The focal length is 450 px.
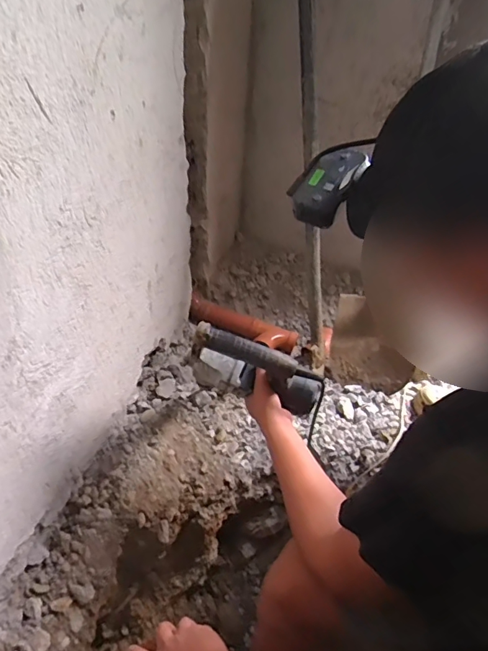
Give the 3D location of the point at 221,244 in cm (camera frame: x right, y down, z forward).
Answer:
(-6.4, -23.0, 128.8)

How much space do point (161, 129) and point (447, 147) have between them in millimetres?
583

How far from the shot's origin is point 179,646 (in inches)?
20.38

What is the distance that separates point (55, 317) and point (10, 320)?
9.6 centimetres

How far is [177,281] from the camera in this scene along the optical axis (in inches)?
42.63

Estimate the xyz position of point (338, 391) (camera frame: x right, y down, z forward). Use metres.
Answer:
(0.230, 0.160, 1.109)

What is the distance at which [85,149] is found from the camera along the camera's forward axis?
64.6cm

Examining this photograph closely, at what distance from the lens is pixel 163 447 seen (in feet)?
3.247

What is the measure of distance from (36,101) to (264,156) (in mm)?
845

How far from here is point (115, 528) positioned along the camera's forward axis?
863 mm

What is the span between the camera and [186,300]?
45.95 inches

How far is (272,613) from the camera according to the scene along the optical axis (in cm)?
61.1

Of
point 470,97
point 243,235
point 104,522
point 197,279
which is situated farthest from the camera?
point 243,235

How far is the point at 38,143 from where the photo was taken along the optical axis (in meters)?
0.560

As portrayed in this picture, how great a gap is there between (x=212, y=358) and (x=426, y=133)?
1.639 ft

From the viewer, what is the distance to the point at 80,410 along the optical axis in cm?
81.7

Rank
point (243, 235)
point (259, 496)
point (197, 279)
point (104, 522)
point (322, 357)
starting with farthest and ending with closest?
point (243, 235)
point (197, 279)
point (322, 357)
point (259, 496)
point (104, 522)

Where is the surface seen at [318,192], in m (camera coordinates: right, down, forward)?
(0.075, -0.135, 0.461)

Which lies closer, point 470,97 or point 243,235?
point 470,97

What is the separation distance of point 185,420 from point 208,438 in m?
0.071

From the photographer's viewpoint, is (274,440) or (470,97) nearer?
(470,97)

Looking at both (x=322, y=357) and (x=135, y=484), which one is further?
(x=322, y=357)

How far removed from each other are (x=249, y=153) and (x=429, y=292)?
3.067ft
